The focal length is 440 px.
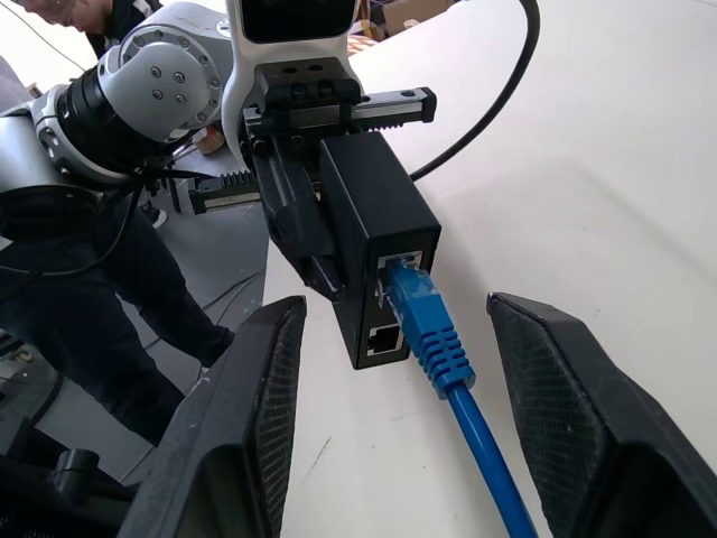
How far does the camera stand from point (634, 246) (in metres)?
0.208

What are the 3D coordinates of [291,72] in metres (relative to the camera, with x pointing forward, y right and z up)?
(0.161, -0.022, 0.072)

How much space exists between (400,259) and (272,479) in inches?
2.44

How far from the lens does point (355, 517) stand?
0.564 feet

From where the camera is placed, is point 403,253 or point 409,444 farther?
point 409,444

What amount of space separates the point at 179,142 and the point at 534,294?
0.684 ft

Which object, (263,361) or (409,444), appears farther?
(409,444)

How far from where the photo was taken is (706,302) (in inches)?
6.99

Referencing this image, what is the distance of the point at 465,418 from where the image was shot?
0.086 metres

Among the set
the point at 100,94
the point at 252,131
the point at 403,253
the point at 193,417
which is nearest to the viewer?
the point at 193,417

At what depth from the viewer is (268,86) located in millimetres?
152

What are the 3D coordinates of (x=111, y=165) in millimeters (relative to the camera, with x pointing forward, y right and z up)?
(252, -138, 59)

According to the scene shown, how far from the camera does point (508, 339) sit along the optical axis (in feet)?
0.311

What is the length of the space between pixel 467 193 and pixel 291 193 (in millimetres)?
173

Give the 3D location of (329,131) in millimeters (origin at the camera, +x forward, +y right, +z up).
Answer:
(161, -8, 50)

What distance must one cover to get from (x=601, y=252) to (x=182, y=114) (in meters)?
0.223

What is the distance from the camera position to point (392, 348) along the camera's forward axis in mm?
140

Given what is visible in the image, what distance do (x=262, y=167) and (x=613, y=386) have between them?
0.120 meters

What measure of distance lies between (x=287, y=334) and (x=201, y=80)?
7.20 inches

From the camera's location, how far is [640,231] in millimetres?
213

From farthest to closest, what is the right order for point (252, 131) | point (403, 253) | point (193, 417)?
point (252, 131) → point (403, 253) → point (193, 417)

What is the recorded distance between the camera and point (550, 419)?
7.2 cm

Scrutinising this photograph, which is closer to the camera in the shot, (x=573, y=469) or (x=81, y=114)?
(x=573, y=469)
